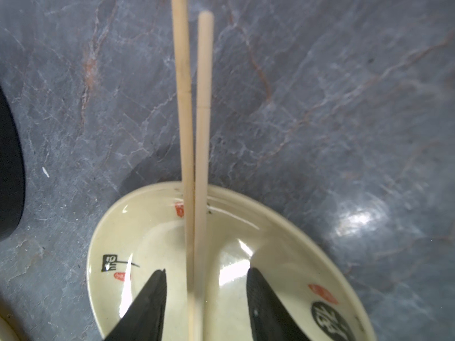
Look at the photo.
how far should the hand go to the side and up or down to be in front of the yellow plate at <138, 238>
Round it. Just 4 cm to the left and 1 cm up.
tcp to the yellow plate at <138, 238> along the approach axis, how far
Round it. I'd say 2 cm.
